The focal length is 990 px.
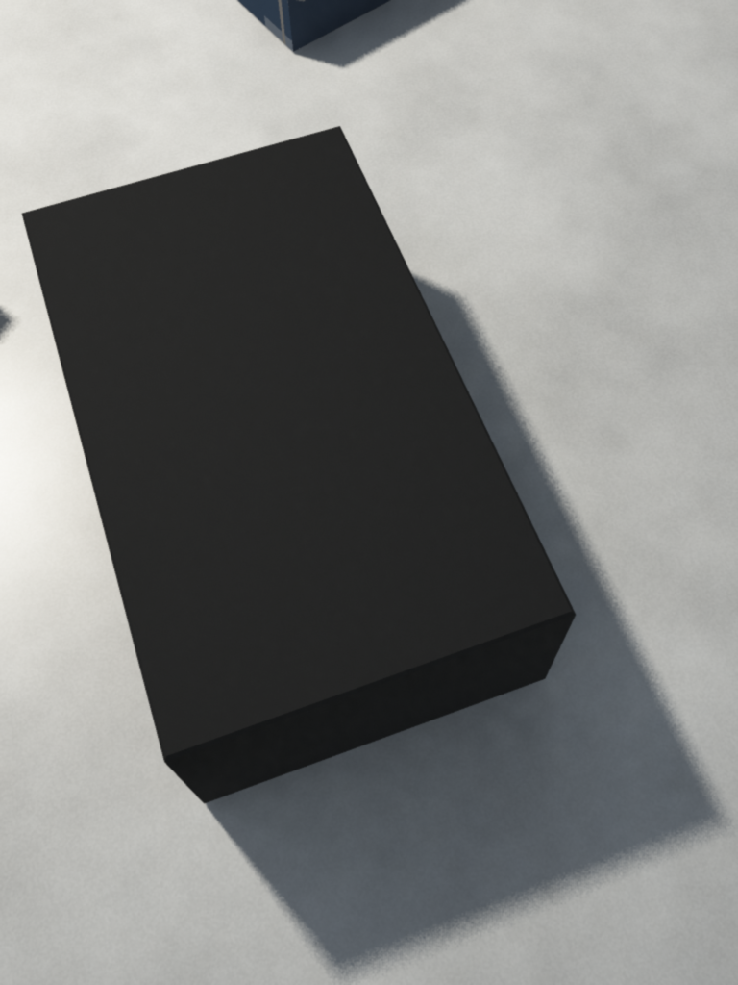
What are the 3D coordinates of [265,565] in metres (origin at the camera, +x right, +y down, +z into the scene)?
(-0.023, 0.016, 0.217)

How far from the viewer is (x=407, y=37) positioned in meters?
0.37

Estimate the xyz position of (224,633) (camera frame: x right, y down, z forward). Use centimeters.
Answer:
(-3.1, 3.0, 21.0)

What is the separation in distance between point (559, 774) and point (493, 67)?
0.821ft

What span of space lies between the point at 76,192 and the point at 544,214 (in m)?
0.16

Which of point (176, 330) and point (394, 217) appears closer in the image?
point (176, 330)

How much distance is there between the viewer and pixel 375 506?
22.3cm

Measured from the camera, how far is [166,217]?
10.37 inches

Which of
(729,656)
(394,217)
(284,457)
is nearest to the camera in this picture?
(284,457)

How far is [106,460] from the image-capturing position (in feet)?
0.75

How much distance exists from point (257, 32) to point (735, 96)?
175mm

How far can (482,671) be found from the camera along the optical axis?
22.5 cm

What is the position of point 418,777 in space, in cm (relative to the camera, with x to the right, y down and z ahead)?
(1.2, 7.0, 24.4)

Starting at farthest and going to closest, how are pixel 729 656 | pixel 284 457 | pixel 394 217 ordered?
pixel 394 217 > pixel 729 656 > pixel 284 457

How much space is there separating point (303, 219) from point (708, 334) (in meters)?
0.13

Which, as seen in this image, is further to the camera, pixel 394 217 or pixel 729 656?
pixel 394 217

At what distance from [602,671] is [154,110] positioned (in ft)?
0.81

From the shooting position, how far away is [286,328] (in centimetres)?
24.6

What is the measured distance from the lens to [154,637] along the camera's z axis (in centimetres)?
21.0

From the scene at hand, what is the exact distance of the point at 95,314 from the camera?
0.818 ft

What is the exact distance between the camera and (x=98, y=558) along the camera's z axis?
272mm

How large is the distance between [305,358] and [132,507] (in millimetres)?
55

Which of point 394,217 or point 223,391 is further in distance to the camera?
point 394,217
